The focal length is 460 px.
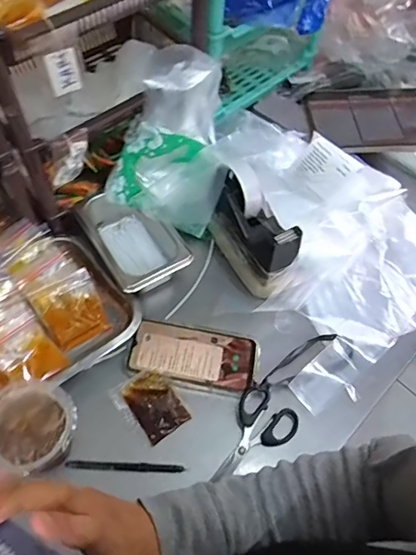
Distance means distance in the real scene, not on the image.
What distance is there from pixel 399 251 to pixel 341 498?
415 millimetres

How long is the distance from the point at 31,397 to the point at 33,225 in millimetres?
244

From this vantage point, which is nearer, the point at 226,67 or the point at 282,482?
the point at 282,482

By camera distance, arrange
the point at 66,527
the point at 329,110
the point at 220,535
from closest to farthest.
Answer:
the point at 66,527, the point at 220,535, the point at 329,110

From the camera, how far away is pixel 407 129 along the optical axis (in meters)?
0.794

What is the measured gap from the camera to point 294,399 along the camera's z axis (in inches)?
22.60

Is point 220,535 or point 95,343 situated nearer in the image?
point 220,535

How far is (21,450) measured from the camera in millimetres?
449

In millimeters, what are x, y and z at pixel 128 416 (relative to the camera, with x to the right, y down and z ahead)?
(-96, 169, 556)

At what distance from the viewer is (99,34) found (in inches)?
26.46

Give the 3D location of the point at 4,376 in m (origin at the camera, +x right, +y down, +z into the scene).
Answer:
(-0.245, 0.119, 0.550)

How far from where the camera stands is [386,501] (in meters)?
0.361

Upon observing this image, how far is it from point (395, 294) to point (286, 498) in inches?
14.93

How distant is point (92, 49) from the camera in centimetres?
68.7

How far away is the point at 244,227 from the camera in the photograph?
2.003ft

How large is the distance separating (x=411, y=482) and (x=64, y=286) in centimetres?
44.7

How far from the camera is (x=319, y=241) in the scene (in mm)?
675

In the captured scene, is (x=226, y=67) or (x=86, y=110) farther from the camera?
(x=226, y=67)

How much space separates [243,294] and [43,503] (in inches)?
16.76

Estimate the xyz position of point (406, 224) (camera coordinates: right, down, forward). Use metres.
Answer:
(0.301, -0.080, 0.705)

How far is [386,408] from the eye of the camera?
1305 mm

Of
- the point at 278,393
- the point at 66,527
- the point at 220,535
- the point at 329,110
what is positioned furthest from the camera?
the point at 329,110

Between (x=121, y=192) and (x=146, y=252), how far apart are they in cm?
9.4
